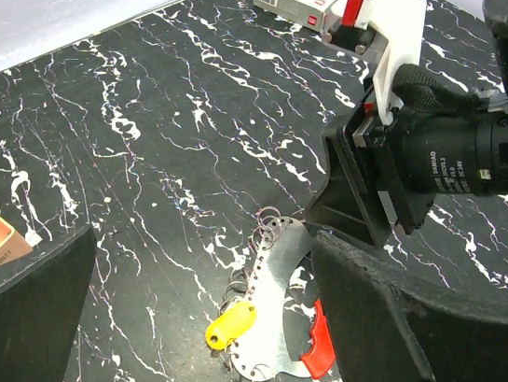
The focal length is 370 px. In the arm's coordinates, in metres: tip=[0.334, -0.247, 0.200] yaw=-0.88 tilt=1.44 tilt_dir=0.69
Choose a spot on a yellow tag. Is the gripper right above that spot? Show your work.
Yellow tag: at (229, 326)
Going straight down, the gripper lands at: (199, 335)
Error right in the image ≈ 0.025 m
Error up in the image ≈ 0.005 m
Image right, in the arm's axes = (cos(yaw), sin(yaw)) = (cos(-0.88), sin(-0.88)) = (0.637, -0.771)
Image up, in the arm's axes = (-sin(yaw), cos(yaw)) = (0.771, 0.637)
Move = error right × image right + error up × image up = 0.025 × (0.637, -0.771) + 0.005 × (0.771, 0.637) = (0.020, -0.016) m
Target = tip + move = (0.334, -0.247) + (0.020, -0.016) = (0.354, -0.263) m
Distance to move = √(0.020² + (-0.016)²) = 0.026 m
Lined up (within 0.02 m)? 0.026 ≥ 0.02, so no
